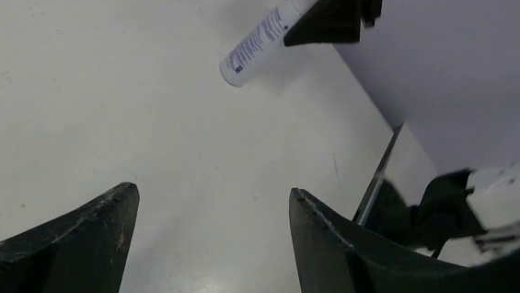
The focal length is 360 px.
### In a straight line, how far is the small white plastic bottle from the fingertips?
roughly 32.8 centimetres

